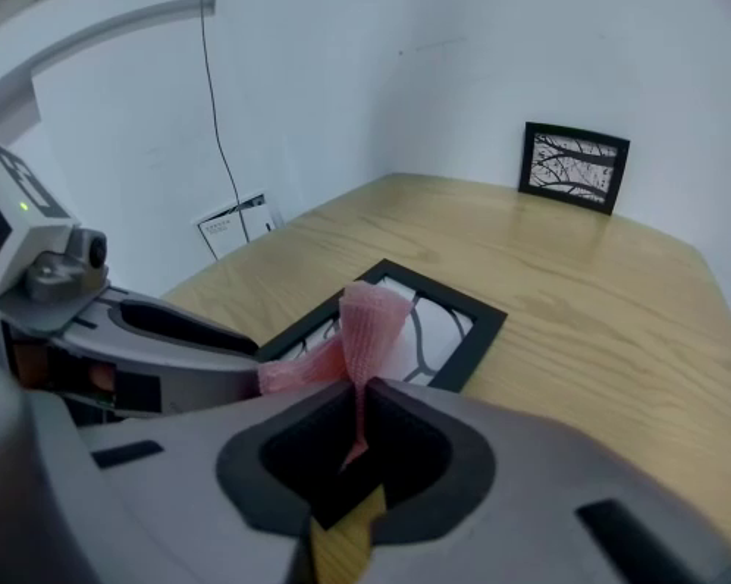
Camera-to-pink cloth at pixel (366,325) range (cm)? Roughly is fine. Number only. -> 11
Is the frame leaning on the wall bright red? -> No, it's black.
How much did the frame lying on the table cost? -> I can't tell its price from the photo.
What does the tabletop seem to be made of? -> Light-coloured wood.
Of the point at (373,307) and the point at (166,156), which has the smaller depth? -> point at (373,307)
